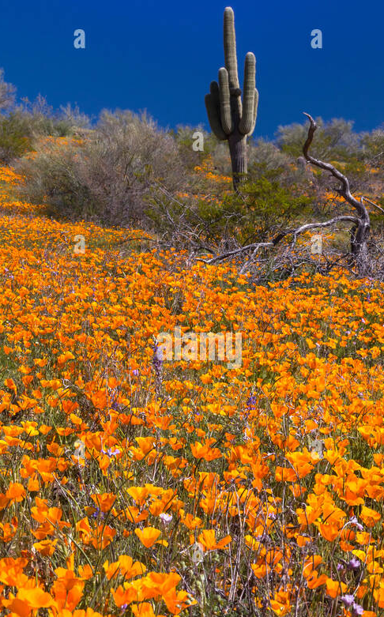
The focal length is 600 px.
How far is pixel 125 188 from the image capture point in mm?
16757

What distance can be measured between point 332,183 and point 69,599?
22.0 m

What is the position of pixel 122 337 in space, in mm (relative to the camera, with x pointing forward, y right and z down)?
(5467, -636, 275)

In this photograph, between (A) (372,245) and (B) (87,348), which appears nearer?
(B) (87,348)

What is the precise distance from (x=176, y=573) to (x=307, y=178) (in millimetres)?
22771

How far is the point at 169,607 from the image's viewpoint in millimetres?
1317

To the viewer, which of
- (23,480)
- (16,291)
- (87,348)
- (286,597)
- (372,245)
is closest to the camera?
(286,597)

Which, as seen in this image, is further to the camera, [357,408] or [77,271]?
[77,271]

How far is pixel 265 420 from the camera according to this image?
3.19 meters

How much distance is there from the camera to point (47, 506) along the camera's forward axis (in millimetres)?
1994

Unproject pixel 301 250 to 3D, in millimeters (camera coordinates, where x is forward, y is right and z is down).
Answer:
(9260, 1665, -854)

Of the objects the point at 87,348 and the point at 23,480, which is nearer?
the point at 23,480

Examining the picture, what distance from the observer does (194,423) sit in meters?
3.39

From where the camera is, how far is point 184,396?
12.4 ft

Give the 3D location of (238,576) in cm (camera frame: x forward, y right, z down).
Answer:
(196, 16, 92)

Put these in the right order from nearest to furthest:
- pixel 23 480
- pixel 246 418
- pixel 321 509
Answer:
pixel 321 509, pixel 23 480, pixel 246 418

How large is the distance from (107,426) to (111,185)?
14792 mm

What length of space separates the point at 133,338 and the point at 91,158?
13.5 meters

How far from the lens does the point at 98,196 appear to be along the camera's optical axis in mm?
16561

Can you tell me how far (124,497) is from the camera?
2372mm

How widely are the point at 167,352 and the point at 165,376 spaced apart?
0.39m

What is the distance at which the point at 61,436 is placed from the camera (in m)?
3.09

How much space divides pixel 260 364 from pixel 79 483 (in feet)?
7.49
